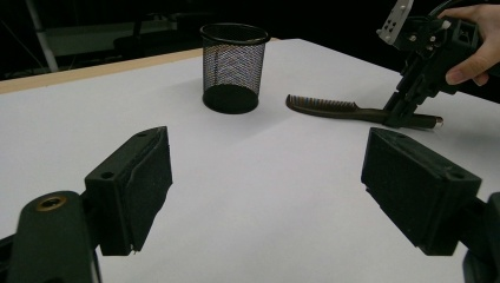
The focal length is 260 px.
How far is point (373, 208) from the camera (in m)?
0.242
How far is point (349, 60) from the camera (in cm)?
60.0
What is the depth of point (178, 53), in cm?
56.9
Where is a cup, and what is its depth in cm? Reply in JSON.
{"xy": [230, 66], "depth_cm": 31.3}
